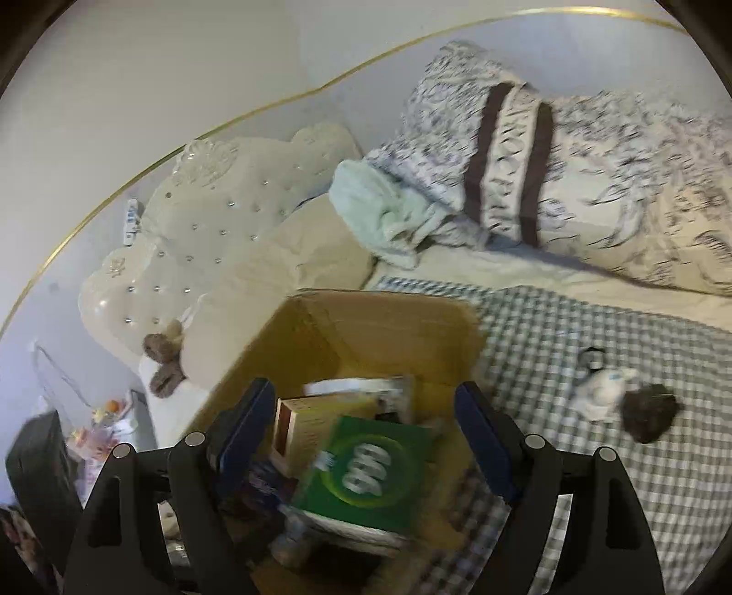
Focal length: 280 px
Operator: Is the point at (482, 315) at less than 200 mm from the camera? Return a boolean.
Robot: False
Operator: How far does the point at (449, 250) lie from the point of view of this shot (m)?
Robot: Maybe 0.576 m.
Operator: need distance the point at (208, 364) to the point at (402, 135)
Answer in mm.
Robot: About 871 mm.
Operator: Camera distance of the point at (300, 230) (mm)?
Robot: Close to 614 mm.
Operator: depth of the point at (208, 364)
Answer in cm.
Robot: Its depth is about 46.2 cm.
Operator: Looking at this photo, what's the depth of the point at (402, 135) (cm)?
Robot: That's 81.6 cm.
